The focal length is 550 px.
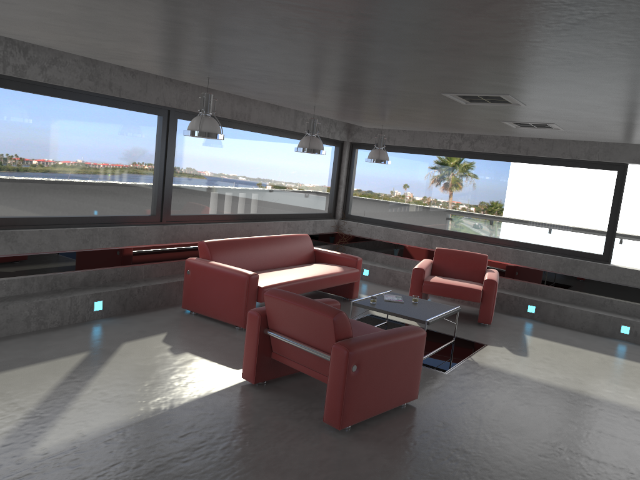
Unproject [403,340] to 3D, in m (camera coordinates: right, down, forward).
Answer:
(0.67, 0.80, 4.44)

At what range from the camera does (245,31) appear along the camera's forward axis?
3.18 metres

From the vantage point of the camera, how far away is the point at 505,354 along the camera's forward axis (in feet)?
21.2

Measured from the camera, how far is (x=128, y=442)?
12.0 feet

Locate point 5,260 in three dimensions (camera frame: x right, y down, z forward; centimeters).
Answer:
(-312, 21, 550)

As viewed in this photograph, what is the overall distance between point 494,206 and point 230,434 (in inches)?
262

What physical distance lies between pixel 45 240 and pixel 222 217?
2.74 meters

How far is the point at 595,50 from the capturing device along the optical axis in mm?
2757

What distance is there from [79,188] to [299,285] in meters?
2.78

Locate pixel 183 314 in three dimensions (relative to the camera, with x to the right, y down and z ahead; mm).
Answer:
(-1638, 896, 6649)

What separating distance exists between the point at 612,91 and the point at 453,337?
12.8 feet

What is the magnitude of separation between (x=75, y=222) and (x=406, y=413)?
412 centimetres

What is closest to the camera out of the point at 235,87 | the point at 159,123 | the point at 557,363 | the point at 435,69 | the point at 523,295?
the point at 435,69

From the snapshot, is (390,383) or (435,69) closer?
(435,69)

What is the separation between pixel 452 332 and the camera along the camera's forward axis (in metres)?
7.19

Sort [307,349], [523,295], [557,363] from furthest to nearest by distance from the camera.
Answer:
1. [523,295]
2. [557,363]
3. [307,349]

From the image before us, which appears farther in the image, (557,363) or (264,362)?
(557,363)

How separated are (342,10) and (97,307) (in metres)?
4.72

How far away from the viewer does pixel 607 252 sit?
826cm

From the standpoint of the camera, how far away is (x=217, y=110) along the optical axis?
7.56 m

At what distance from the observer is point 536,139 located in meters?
8.61

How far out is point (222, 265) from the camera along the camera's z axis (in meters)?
6.44

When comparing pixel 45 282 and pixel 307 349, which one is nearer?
pixel 307 349
